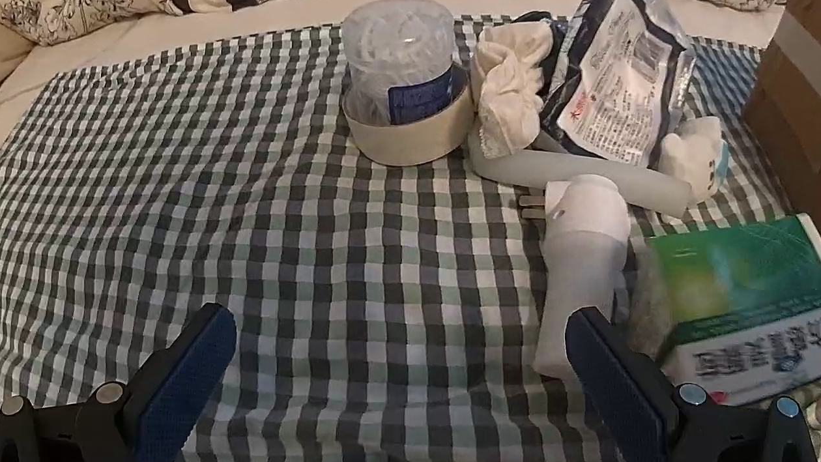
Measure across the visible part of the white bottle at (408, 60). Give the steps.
Real span ~ 5.9 cm
Edge pixels: (348, 64), (454, 58)
Span in pixels = sqrt((454 - 348)**2 + (64 - 58)**2) = 106 px
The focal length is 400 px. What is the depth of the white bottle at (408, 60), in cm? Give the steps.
Depth = focal length * real span / span in pixels = 400 * 5.9 / 106 = 22.3 cm
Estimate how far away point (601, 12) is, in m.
0.192
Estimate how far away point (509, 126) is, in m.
0.184
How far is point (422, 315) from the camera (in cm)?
18.6
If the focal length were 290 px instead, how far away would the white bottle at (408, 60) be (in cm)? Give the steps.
Depth = focal length * real span / span in pixels = 290 * 5.9 / 106 = 16.1 cm
